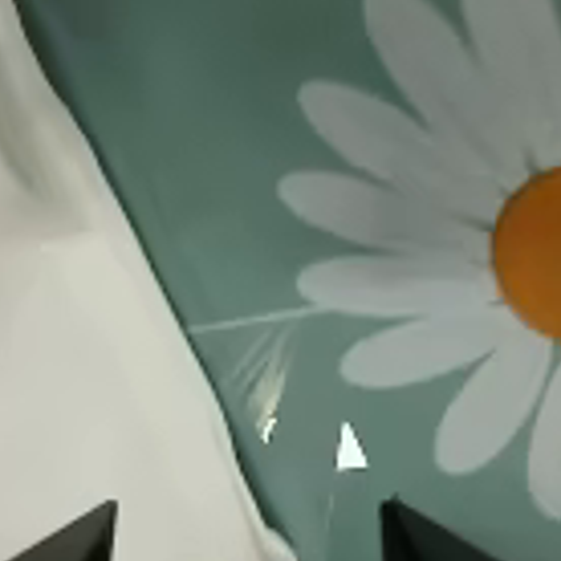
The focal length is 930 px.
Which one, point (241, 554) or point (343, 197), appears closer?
point (343, 197)

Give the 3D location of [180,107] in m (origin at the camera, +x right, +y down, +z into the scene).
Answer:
(-0.020, -0.034, 0.188)

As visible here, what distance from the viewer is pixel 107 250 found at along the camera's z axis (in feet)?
0.683

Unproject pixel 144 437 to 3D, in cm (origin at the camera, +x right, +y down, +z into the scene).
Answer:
(-3.4, 3.9, 22.7)

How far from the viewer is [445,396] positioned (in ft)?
0.632

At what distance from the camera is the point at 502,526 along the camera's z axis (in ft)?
0.664

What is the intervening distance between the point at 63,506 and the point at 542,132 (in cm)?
16.4

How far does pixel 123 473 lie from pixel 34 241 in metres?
0.064

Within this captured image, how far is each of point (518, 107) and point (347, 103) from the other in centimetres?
3.0

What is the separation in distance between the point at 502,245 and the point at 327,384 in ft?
0.173

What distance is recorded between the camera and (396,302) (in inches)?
7.35

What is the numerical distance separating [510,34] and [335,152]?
38 millimetres

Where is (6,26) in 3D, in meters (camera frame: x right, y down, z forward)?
(-0.057, -0.053, 0.197)

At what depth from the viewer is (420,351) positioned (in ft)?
0.623

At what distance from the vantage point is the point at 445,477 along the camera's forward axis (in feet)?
0.663

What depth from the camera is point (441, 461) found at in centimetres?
20.1

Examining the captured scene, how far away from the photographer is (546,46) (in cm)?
15.5

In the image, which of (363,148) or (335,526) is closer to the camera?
(363,148)

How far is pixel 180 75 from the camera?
0.606 feet

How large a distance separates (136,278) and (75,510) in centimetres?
8.2

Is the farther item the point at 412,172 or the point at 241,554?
the point at 241,554
